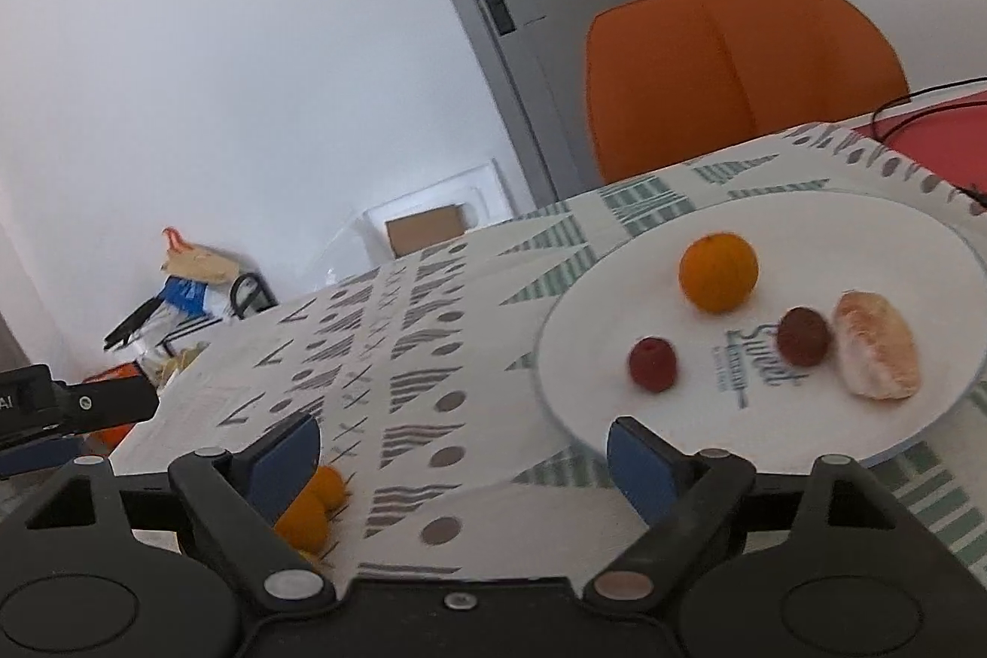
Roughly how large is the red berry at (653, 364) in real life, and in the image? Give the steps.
Physical span: about 2.5 cm
Endpoints: (653, 337), (653, 392)
Apparent span = 392 - 337 = 55 px
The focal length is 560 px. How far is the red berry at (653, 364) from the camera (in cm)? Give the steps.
Depth = focal length * physical span / apparent span = 560 * 2.5 / 55 = 25.5 cm
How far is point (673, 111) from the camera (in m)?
0.674
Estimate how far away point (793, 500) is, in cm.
7.6
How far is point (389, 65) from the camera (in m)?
1.622
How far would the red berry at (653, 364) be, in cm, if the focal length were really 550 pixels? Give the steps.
Depth = focal length * physical span / apparent span = 550 * 2.5 / 55 = 25.0 cm
